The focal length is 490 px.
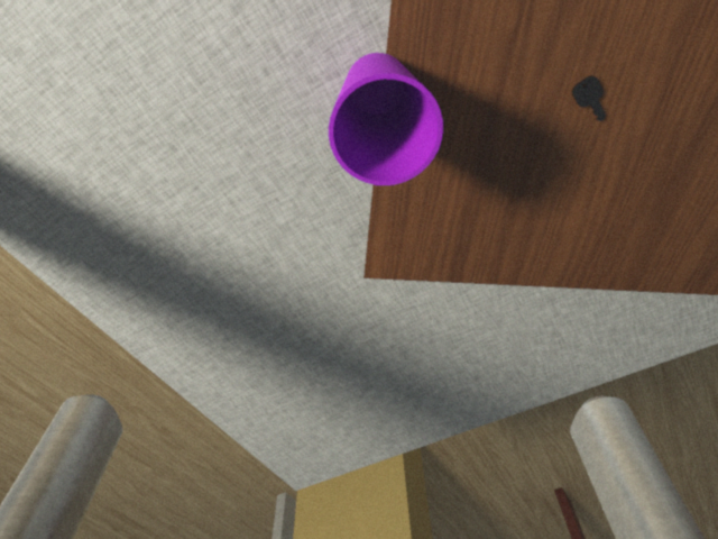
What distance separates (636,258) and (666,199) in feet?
0.217

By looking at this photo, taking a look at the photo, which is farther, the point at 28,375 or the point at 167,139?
the point at 28,375

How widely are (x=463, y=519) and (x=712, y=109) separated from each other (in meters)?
1.973

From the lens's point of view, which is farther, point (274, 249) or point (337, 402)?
point (337, 402)

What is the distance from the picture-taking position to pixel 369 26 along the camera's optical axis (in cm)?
35.9

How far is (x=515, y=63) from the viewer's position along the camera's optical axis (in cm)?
37.4

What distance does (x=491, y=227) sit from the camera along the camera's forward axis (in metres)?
0.459

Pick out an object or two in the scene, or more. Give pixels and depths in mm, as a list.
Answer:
- cup (384,122): 378 mm
- key (589,96): 386 mm

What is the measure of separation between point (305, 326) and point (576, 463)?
1.642 meters

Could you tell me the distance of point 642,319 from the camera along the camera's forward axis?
535 millimetres

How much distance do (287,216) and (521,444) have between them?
1.549 metres

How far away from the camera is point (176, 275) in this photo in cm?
48.7

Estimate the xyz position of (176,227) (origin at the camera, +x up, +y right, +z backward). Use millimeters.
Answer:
(39, -171, -455)

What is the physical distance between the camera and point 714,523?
6.763ft

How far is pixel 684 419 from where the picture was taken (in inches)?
64.60

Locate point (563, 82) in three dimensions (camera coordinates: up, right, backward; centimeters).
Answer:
(14.7, 16.1, -38.3)

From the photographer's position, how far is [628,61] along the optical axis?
1.229 feet
